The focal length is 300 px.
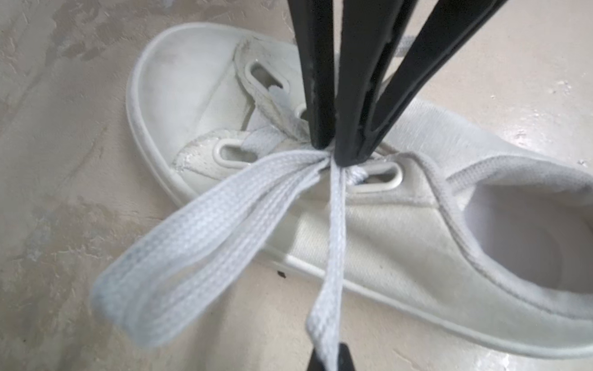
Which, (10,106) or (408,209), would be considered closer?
(408,209)

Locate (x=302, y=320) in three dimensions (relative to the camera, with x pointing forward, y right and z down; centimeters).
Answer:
(15.9, 0.3, 6.6)

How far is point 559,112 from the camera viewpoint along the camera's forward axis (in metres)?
0.172

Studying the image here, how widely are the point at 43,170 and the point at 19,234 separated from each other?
3.5cm

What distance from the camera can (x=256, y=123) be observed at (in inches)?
5.29

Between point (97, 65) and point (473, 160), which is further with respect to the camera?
point (97, 65)

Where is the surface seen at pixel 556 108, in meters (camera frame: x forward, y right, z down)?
(0.173, 0.165, -0.046)

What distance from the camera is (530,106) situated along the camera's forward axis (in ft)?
0.573

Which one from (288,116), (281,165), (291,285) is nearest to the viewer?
(281,165)

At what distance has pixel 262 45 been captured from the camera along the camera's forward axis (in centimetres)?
14.8

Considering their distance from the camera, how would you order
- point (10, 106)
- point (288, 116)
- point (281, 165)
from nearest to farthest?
point (281, 165) < point (288, 116) < point (10, 106)

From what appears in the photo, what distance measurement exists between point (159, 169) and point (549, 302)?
0.509 feet

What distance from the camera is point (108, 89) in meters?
0.207

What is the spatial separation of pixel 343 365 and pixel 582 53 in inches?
9.49

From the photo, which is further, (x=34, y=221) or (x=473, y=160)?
(x=34, y=221)

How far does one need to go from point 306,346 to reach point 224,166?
0.094 meters

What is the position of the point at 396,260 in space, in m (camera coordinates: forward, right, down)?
(0.104, 0.036, 0.025)

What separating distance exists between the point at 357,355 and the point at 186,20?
0.732ft

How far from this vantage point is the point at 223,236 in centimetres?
8.9

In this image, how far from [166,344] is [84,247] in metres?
0.069

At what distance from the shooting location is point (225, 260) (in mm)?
86

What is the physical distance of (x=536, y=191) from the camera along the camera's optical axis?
0.104 metres

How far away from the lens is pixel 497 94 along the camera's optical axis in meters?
0.179
